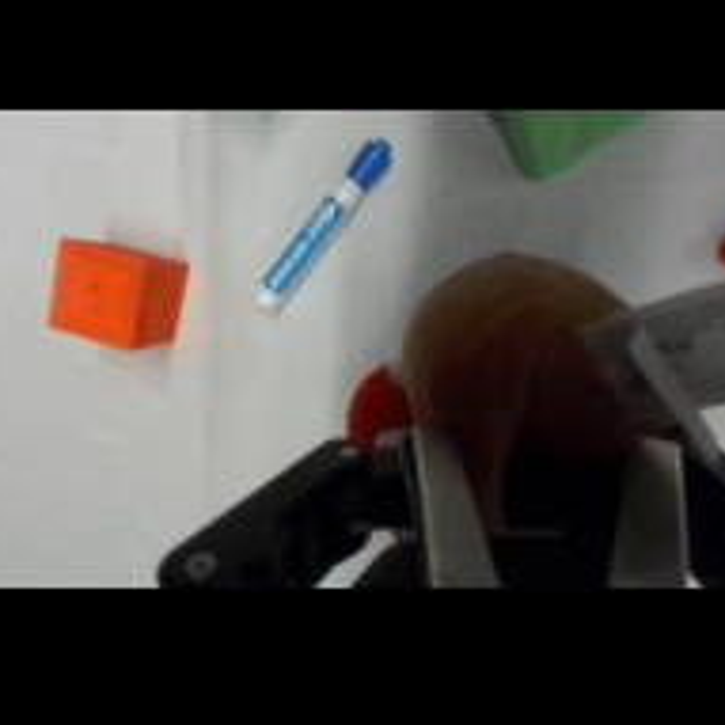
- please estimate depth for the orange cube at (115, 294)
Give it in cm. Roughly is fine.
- 26 cm.
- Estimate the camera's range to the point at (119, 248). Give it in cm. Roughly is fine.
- 29 cm.
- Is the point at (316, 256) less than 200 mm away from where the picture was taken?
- No.
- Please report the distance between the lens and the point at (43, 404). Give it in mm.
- 335 mm.
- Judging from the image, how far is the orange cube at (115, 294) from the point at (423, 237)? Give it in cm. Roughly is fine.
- 19 cm.
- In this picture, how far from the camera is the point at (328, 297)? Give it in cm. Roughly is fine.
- 30 cm.
